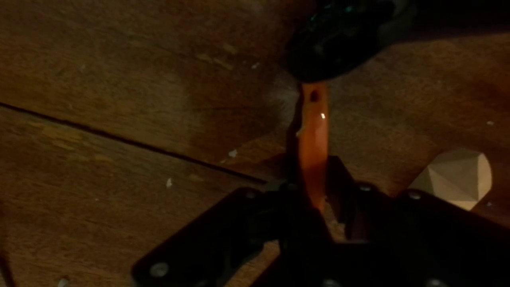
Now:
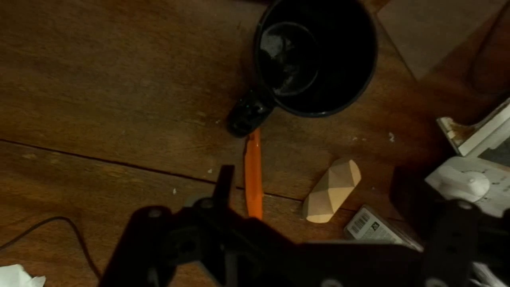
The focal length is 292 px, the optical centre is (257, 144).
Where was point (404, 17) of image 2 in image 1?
out of view
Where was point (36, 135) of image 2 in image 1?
out of view
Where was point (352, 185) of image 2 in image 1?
[474, 197]
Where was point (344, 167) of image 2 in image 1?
[461, 167]
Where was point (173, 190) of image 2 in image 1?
[168, 181]
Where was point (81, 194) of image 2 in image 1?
[2, 175]
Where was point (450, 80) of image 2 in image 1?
out of view
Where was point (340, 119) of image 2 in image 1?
[459, 84]
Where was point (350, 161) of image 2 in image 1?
[480, 155]
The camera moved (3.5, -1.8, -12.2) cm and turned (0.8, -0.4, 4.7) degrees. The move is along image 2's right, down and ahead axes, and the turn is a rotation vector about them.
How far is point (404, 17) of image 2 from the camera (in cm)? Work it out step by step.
Match in image 1: out of view, so can't triangulate
Depth by eye ≈ 28.2 cm
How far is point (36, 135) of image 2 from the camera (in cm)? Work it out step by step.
Match in image 1: out of view, so can't triangulate
Depth by eye ≈ 25.8 cm
